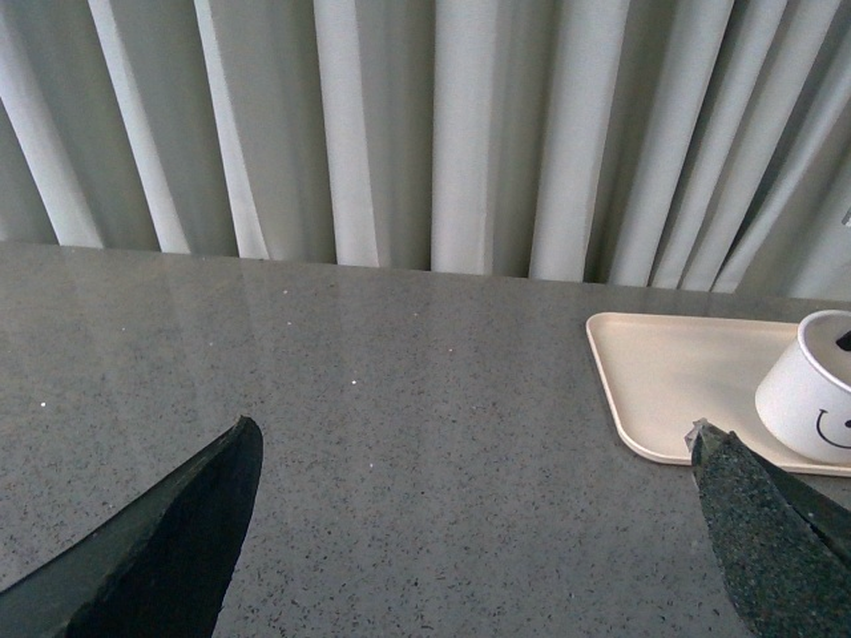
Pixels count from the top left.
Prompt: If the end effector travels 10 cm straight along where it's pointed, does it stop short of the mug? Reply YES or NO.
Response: YES.

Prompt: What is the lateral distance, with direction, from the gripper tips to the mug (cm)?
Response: 28.0 cm to the right.

